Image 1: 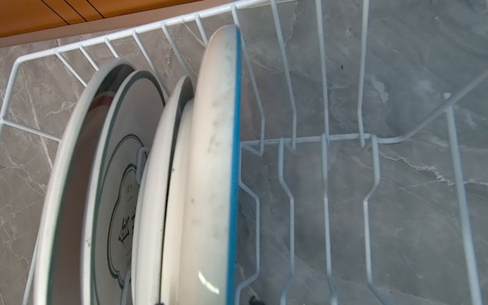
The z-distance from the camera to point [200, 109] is 3.4 in.
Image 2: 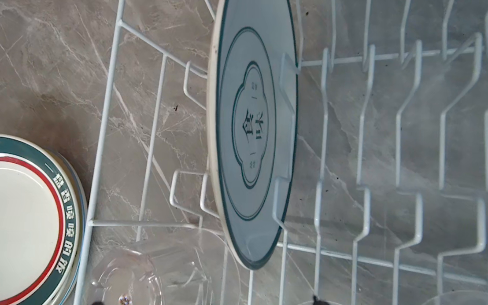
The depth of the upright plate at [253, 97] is 7.0 in.
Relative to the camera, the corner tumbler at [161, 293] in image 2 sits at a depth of 7.2 in.
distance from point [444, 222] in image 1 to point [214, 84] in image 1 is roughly 8.4 in
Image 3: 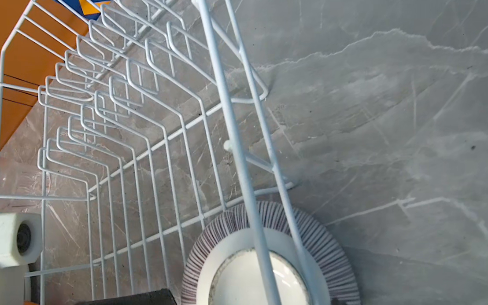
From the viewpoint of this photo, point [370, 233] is 7.8 in away.
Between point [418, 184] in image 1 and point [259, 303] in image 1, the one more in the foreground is point [259, 303] in image 1.
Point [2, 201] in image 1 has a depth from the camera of 13.9 in.
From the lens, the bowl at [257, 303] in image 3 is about 5.7 in away.
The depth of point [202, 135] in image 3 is 11.4 in.
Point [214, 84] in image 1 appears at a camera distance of 3.5 in.
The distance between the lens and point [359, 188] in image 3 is 8.1 in.
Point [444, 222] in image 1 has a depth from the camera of 9.0 in.
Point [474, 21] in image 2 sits 10.0 in from the camera.
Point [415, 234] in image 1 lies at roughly 9.1 in from the camera.
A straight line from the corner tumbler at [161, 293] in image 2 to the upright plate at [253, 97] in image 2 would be 5.0 in long.
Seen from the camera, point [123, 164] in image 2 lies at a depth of 13.2 in.
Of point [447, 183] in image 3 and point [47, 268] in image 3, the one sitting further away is point [47, 268] in image 3.
